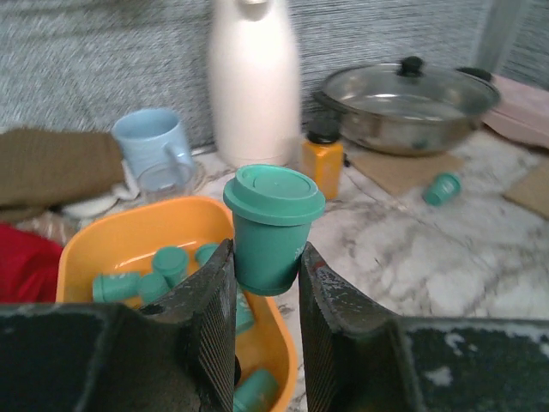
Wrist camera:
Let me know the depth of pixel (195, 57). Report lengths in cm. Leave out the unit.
53.1
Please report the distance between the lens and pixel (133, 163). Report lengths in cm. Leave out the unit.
43.1
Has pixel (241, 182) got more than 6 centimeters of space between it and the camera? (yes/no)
Yes.
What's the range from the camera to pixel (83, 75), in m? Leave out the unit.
0.485
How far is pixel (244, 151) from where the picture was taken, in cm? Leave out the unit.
48.8
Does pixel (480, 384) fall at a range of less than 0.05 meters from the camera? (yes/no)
Yes.
